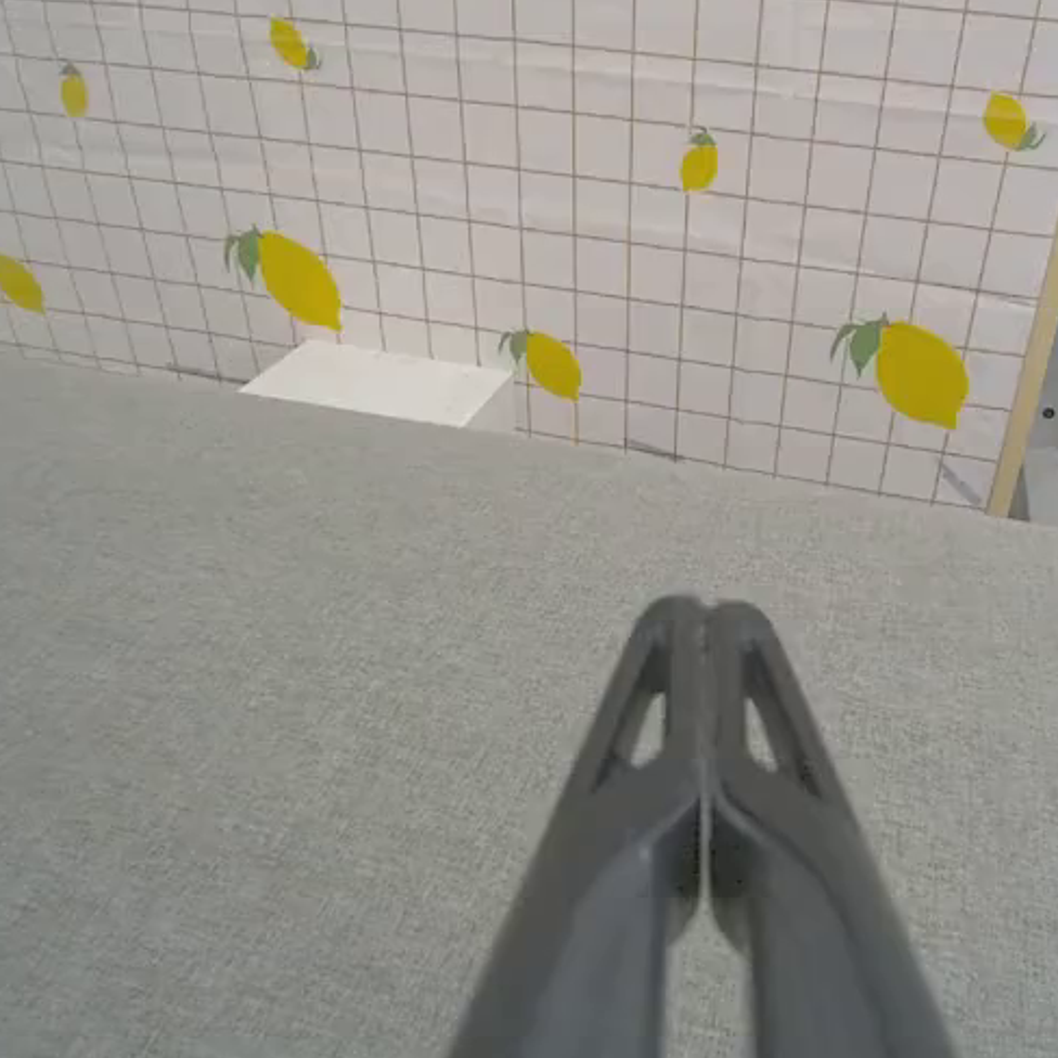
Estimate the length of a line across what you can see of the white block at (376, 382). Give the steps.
True size ≈ 23.9 cm
Edge pixels: (273, 366), (515, 404)
Size in the image = √((515 − 273)² + (404 − 366)²) = 245 px
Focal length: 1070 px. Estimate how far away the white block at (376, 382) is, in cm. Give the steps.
Depth = focal length × true size / size in the image = 1070 × 23.9 / 245 = 104.4 cm
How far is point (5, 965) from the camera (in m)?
0.238
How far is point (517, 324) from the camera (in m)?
1.001
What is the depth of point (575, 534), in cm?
39.8
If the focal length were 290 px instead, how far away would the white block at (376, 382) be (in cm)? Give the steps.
Depth = focal length × true size / size in the image = 290 × 23.9 / 245 = 28.3 cm
